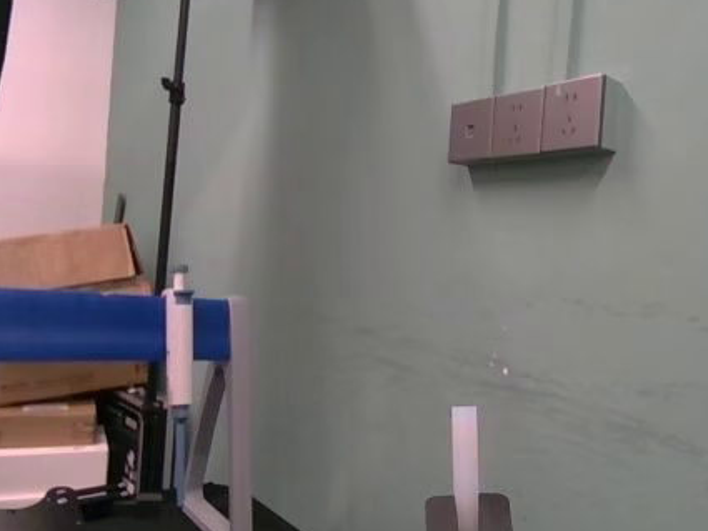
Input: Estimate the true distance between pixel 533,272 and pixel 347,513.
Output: 60.0 centimeters
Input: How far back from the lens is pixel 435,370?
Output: 100.5 centimeters
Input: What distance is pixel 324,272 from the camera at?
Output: 128.3 centimeters
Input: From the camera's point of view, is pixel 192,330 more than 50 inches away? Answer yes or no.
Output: no
